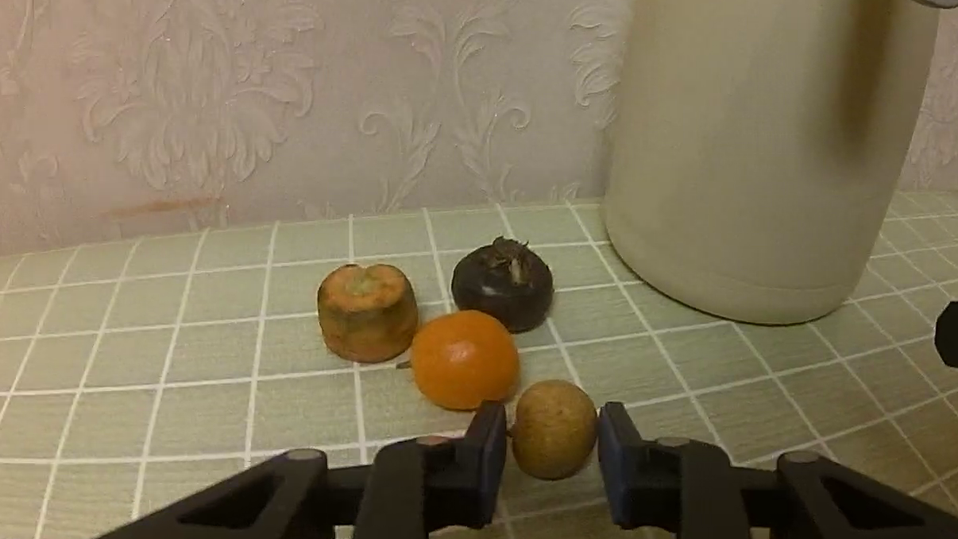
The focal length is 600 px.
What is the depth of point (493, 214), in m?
0.29
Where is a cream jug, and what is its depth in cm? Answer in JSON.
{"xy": [776, 55], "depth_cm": 17.9}
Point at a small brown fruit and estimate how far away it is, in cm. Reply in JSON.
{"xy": [555, 431], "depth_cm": 14.1}
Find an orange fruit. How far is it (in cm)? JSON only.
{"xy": [462, 359], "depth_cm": 17.4}
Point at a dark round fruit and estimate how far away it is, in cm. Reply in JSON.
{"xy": [501, 288], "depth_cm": 21.2}
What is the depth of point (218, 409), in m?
0.17
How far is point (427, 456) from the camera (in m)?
0.10
